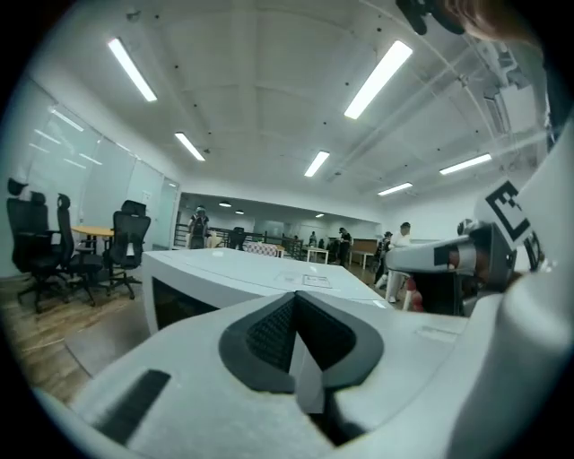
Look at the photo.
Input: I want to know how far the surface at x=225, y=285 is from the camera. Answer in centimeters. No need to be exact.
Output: 16 centimeters
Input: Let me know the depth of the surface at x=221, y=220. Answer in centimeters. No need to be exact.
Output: 541 centimeters
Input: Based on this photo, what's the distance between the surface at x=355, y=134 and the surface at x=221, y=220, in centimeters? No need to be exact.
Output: 559 centimeters
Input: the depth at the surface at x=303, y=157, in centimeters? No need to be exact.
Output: 401 centimeters
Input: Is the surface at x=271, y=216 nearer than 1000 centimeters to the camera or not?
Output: Yes
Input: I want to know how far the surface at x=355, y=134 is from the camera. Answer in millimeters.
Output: 2731 millimeters
